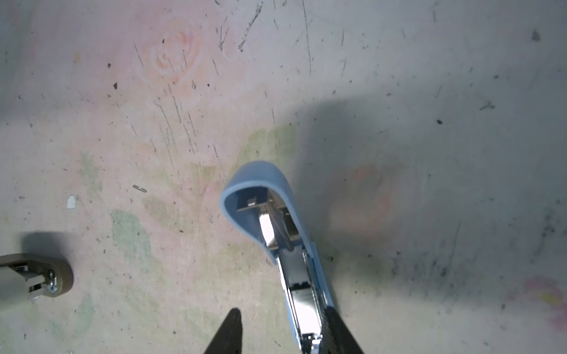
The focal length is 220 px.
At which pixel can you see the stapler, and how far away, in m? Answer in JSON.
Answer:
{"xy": [302, 294], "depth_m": 0.116}

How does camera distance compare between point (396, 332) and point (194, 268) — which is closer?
point (396, 332)

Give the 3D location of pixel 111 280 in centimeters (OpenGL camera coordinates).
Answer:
(-13.5, -7.6, -16.8)

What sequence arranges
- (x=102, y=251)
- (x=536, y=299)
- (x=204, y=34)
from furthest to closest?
(x=102, y=251) → (x=204, y=34) → (x=536, y=299)

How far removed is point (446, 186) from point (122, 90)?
0.21 metres

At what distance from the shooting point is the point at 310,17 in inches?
5.15

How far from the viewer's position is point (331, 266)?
12.7 cm

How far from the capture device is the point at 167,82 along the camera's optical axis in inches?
6.08

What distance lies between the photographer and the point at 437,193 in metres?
0.12

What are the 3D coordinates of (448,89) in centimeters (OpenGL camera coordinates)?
(8.0, 4.0, -11.4)

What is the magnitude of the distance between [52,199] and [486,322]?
1.011 ft

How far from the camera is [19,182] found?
193mm

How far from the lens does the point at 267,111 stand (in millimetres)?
137

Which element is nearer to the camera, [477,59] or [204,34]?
[477,59]

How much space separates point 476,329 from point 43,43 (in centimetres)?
34.4

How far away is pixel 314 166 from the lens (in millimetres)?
130

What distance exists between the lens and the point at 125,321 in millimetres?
164

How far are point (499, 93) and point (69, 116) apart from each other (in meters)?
0.28
